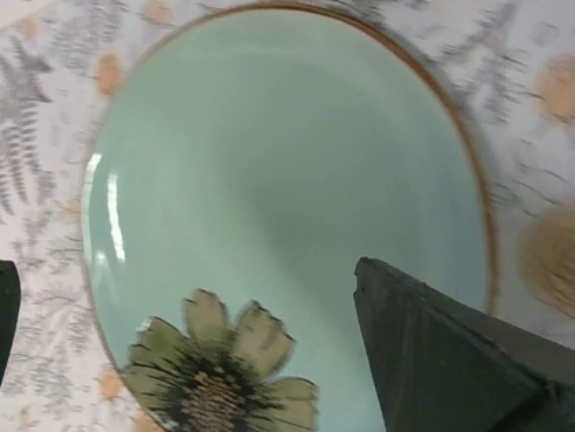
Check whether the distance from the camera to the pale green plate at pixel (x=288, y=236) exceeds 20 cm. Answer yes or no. Yes
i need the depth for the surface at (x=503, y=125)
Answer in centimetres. 22.0 cm
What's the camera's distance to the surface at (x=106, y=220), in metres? 0.304 m
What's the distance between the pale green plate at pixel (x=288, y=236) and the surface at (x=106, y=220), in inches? 4.1 in
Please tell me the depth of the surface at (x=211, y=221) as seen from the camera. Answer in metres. 0.284 m
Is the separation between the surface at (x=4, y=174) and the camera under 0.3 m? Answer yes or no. No
